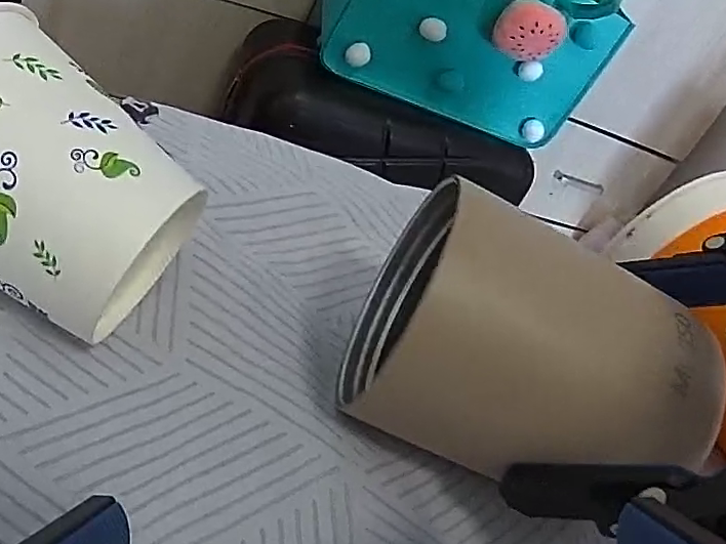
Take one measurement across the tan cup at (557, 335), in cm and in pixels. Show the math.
Actual span ≈ 6.9 cm
Edge pixels: (488, 475), (597, 256)
Span in the image = √((597 - 488)² + (475 - 256)²) = 245 px
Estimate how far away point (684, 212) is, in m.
0.306
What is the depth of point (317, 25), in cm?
85.5
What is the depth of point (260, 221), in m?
0.272
